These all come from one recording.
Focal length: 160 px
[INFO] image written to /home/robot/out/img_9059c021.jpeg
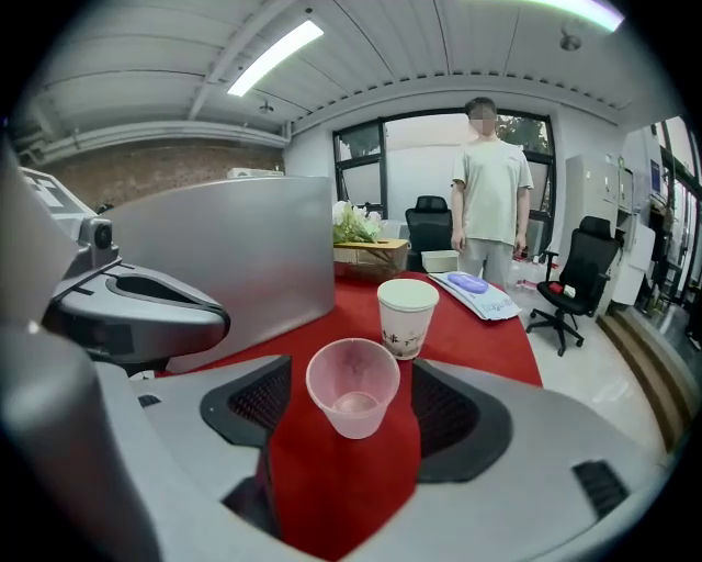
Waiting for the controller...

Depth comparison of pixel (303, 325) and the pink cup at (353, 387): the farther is pixel (303, 325).
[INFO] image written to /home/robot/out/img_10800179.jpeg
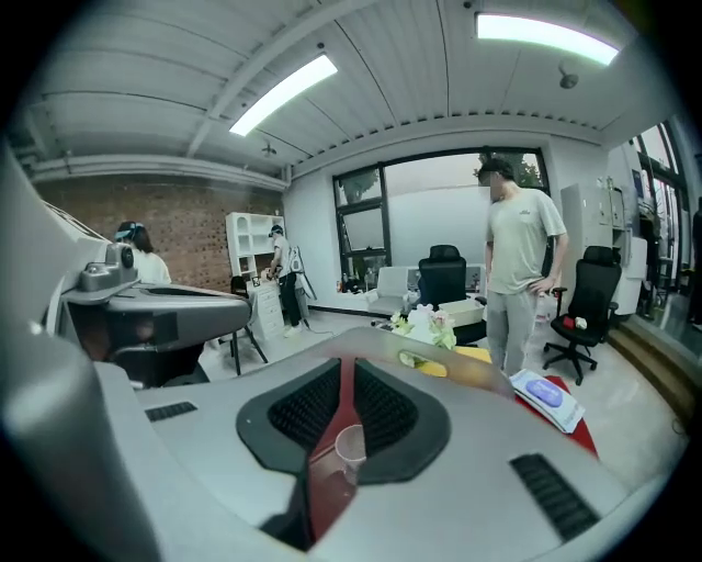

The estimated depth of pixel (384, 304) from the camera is 215.4 centimetres.
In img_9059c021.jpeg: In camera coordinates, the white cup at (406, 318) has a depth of 16.4 centimetres.
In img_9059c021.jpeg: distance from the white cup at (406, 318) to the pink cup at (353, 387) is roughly 8.6 centimetres
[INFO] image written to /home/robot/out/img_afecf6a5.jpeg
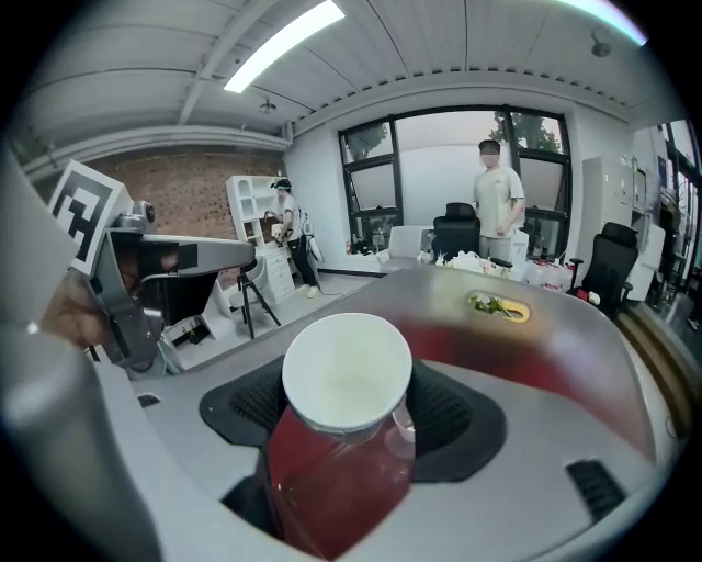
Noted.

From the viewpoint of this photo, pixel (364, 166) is 237.5 centimetres away.
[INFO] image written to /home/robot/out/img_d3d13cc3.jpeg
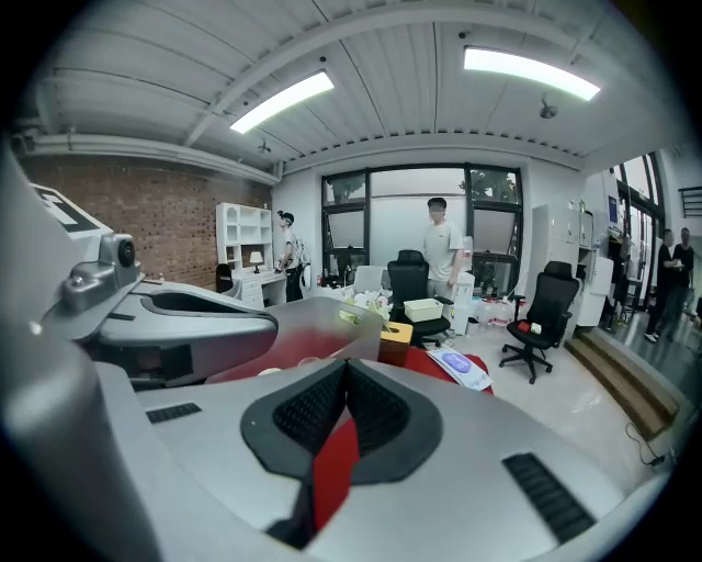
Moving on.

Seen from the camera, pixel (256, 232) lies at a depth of 271.1 centimetres.
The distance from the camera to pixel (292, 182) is 290.0 centimetres.
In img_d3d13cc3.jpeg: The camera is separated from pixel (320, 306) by 48.3 centimetres.
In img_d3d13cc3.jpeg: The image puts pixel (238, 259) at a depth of 242.3 centimetres.
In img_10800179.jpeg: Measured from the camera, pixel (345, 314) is 292.9 centimetres away.
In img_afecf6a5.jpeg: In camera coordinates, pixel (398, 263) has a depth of 211.3 centimetres.
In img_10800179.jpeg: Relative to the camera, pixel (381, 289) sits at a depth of 241.5 centimetres.
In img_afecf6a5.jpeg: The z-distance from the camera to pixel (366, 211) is 273.8 centimetres.
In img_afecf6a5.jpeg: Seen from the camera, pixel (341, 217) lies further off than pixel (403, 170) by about 47.8 centimetres.
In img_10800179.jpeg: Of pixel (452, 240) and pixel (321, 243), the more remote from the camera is pixel (321, 243).
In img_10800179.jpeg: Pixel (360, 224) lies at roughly 286.3 centimetres from the camera.
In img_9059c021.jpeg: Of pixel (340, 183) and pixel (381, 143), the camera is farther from pixel (340, 183).
